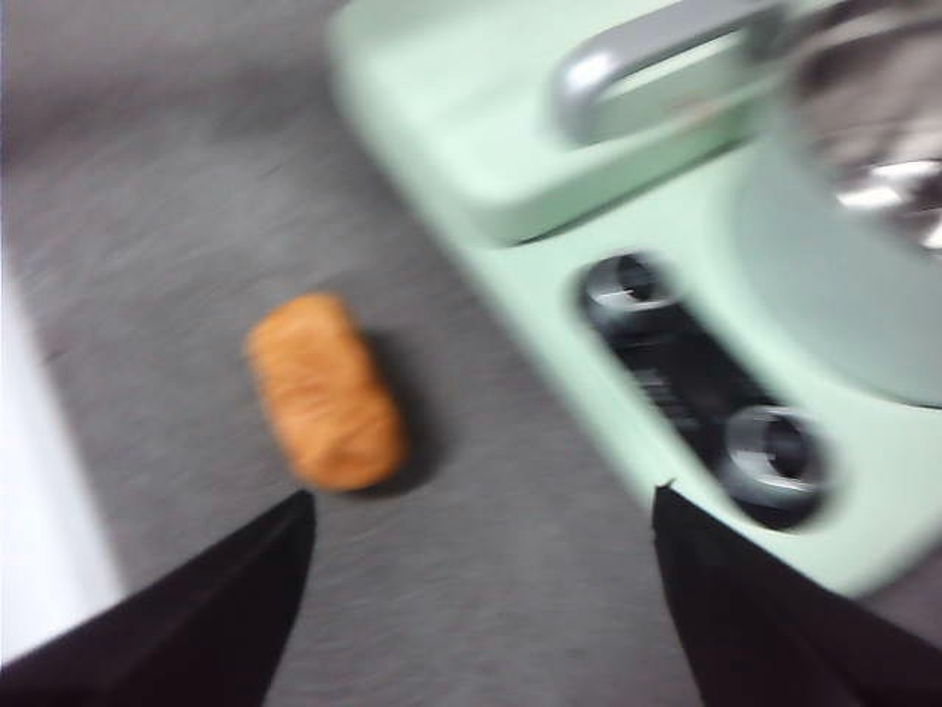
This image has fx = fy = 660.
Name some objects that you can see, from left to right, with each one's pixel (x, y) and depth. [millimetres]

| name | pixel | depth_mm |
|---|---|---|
| orange toy food piece | [326, 402] | 286 |
| mint green toy stove | [598, 223] | 318 |
| metal pot | [838, 215] | 229 |

